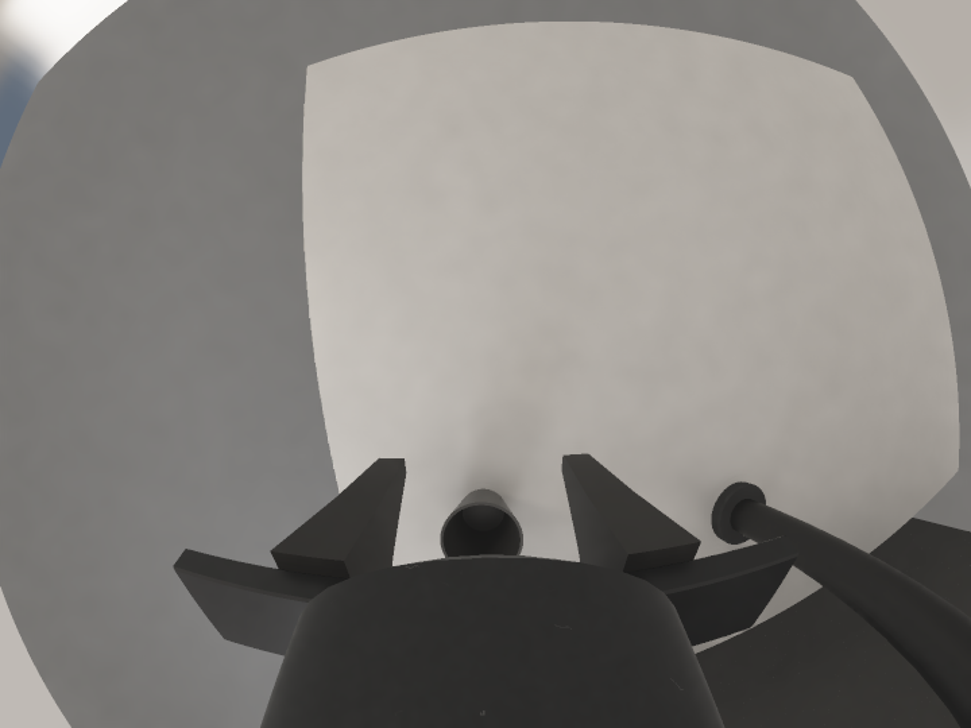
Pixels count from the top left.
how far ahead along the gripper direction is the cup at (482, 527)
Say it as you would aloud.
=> eleven inches
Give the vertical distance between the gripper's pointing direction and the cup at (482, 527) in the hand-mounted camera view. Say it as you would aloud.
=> eleven inches down
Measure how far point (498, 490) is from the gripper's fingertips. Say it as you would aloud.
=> fifteen inches
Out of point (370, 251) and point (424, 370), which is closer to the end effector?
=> point (424, 370)
